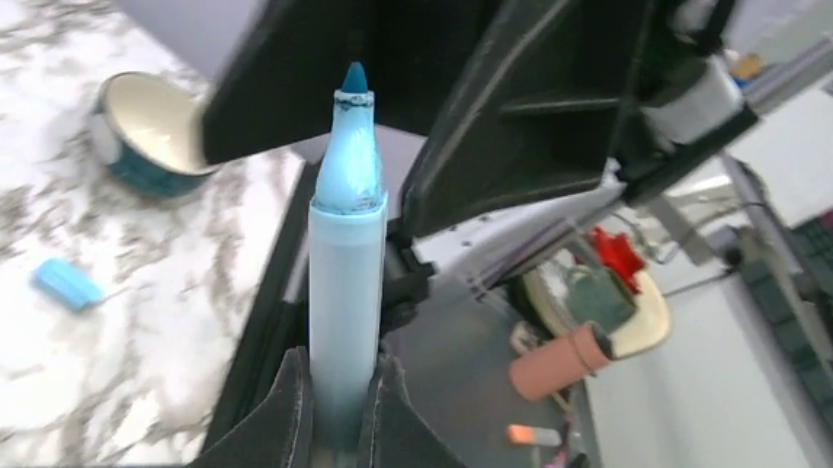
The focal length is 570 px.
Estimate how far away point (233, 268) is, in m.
0.554
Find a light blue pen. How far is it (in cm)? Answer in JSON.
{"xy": [349, 201], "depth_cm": 10.3}
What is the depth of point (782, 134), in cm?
261.2
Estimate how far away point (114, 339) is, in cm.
42.9
